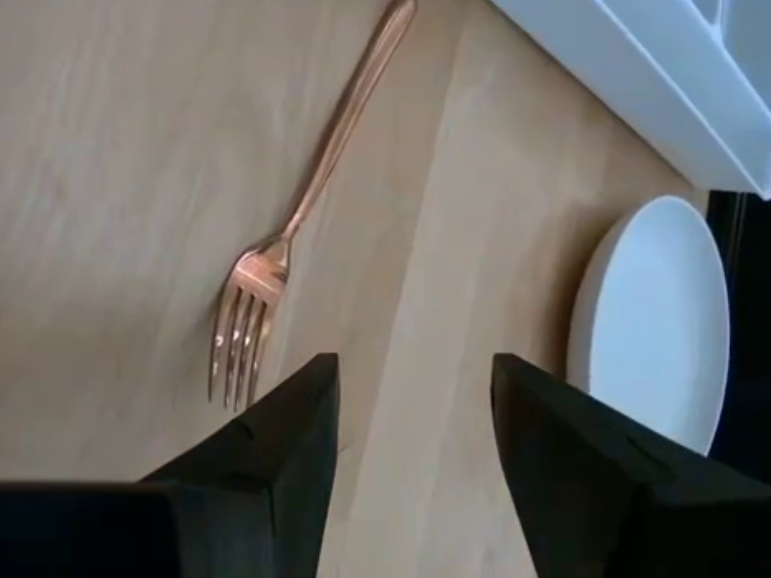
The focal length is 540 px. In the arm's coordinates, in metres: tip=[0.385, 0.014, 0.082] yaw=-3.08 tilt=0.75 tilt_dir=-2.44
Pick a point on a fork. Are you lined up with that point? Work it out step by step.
Fork: pixel (260, 272)
Going straight down, the gripper lands at: (239, 349)
Offset right in the image ≈ 0.007 m
Offset up in the image ≈ 0.026 m
Image right, in the arm's axes = (cos(yaw), sin(yaw)) = (cos(-3.08), sin(-3.08)) = (-0.998, -0.062)
Image up, in the arm's axes = (-sin(yaw), cos(yaw)) = (0.062, -0.998)
Move = offset right × image right + offset up × image up = 0.007 × (-0.998, -0.062) + 0.026 × (0.062, -0.998) = (-0.005, -0.026) m
New position = tip + move = (0.385, 0.014) + (-0.005, -0.026) = (0.380, -0.012) m
Length of the move = √((-0.005)² + (-0.026)²) = 0.026 m
Lined up (within 0.02 m)? 0.026 ≥ 0.02, so no
